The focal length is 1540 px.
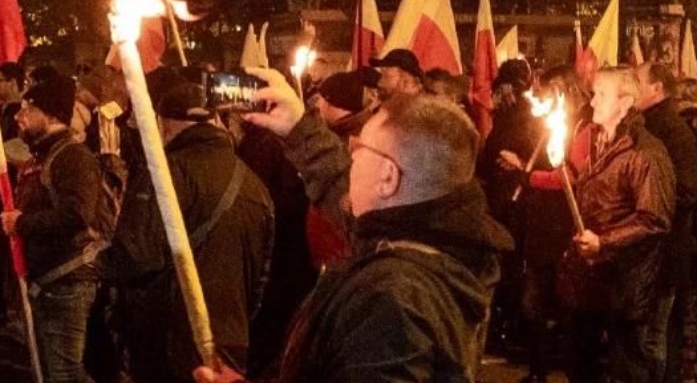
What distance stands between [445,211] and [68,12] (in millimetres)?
38431

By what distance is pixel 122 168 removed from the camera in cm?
874

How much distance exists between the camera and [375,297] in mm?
3270

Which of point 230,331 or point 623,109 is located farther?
point 623,109

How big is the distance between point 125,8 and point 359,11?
14.5 ft

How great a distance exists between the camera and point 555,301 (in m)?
9.40

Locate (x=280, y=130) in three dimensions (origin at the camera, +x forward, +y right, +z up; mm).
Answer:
(4912, -216, 195)

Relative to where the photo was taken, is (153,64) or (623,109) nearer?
(623,109)

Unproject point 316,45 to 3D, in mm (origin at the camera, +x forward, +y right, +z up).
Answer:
(15295, -315, 1449)

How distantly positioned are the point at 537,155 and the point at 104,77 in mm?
3336

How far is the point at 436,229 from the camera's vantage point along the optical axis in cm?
341

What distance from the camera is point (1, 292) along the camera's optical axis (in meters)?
13.0

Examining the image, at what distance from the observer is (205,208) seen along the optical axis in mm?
5359

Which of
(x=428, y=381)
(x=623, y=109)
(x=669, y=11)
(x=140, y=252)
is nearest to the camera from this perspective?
(x=428, y=381)

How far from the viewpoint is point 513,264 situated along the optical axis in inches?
425

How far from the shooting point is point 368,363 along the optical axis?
10.6 feet

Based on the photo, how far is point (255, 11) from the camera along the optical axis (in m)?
37.2

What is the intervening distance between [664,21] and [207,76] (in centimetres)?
3939

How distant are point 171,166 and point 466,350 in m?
2.22

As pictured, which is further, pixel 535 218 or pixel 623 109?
pixel 535 218

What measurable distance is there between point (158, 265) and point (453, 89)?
5299 mm

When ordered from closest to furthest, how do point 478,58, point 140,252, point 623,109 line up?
point 140,252, point 623,109, point 478,58

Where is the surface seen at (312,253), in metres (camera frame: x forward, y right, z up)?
(6.65, -0.15, -0.27)
